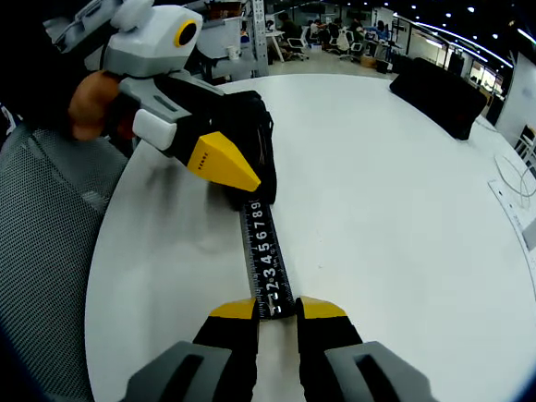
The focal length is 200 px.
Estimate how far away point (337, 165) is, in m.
0.201
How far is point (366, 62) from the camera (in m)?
2.995
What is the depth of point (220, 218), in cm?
16.9
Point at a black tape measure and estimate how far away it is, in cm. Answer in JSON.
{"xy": [267, 271], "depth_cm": 12.4}
